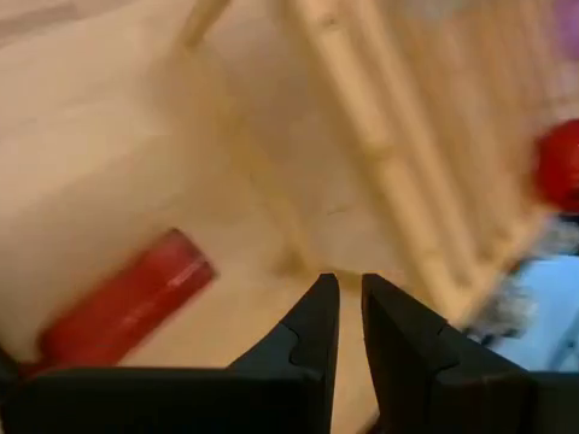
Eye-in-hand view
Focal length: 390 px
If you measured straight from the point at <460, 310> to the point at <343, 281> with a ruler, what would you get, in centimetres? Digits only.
15.9

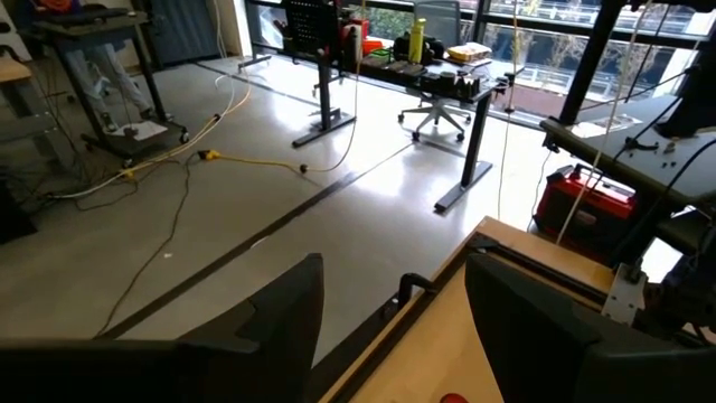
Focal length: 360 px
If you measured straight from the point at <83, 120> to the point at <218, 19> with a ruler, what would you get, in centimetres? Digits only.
213.0

